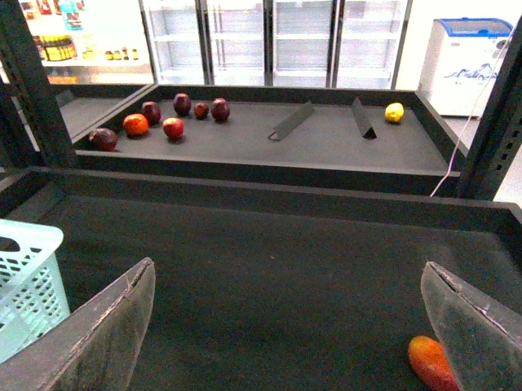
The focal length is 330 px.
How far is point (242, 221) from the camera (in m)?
0.79
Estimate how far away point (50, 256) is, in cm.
45.4
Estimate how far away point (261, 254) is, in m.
0.70
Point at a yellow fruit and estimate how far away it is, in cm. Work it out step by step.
Location: (393, 112)
Opposite edges: (394, 103), (394, 124)
Span in pixels = 124 - 103 = 21 px
Real span: about 8.2 cm
Depth = focal length * real span / span in pixels = 330 * 8.2 / 21 = 128.9 cm
